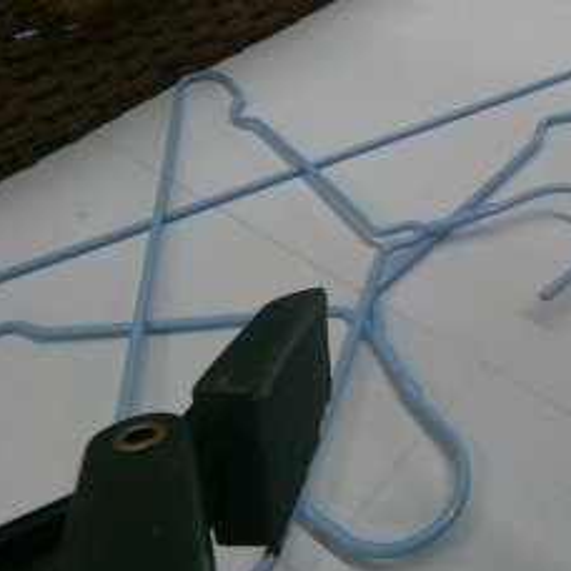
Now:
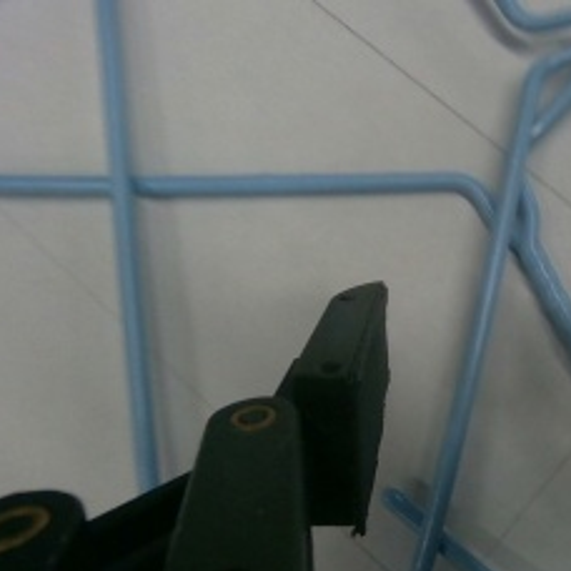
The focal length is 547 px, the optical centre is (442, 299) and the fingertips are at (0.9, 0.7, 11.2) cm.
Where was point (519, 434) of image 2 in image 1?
[369, 448]
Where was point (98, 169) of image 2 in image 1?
[127, 321]
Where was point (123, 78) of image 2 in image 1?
[154, 277]
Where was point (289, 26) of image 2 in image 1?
[251, 248]
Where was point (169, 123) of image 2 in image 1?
[175, 296]
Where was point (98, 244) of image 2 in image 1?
[115, 360]
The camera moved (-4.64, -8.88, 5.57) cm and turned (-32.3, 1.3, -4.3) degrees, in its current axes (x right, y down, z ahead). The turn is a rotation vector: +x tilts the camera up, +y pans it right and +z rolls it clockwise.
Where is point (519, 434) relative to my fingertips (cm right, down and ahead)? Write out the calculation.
Match in image 1: (369, 448)
Lens distortion: small
Without the rotation = (369, 448) rotated by (32.3, -1.3, 4.3) degrees = (356, 125)
Parallax in y = 125 - 434 = -309 px
Pixels from centre = 125 - 299 = -174 px
Depth = (focal length × move down - pixels from centre × move ahead) / parallax = (547 × (-8.88) - (-174) × 5.57) / (-309) = (-4857.36 - (-969.18)) / (-309) = -3888.18 / (-309) = 12.6 cm
Right of the camera = (x - centre x) × depth / focal length = (519 - 442) × 12.6 / 547 = 1.8 cm
Down from the camera = (y - centre y) × depth / focal length = (434 - 299) × 12.6 / 547 = 3.1 cm
Offset = (right, down, depth) - fingertips = (1.8, 3.1, 12.6) - (0.9, 0.7, 11.2) = (0.9, 2.4, 1.4) cm
Would the fingertips close on that exact spot? no
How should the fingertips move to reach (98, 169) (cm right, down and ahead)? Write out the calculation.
Match in image 1: (127, 321)
Lens distortion: small
Without the rotation = (127, 321) rotated by (32.3, -1.3, 4.3) degrees = (67, -50)
Parallax in y = -50 - 169 = -219 px
Pixels from centre = -50 - 299 = -349 px
Depth = (focal length × move down - pixels from centre × move ahead) / parallax = (547 × (-8.88) - (-349) × 5.57) / (-219) = (-4857.36 - (-1943.93)) / (-219) = -2913.43 / (-219) = 13.3 cm
Right of the camera = (x - centre x) × depth / focal length = (98 - 442) × 13.3 / 547 = -8.4 cm
Down from the camera = (y - centre y) × depth / focal length = (169 - 299) × 13.3 / 547 = -3.2 cm
Offset = (right, down, depth) - fingertips = (-8.4, -3.2, 13.3) - (0.9, 0.7, 11.2) = (-9.3, -3.9, 2.1) cm
Would the fingertips close on that exact spot? no
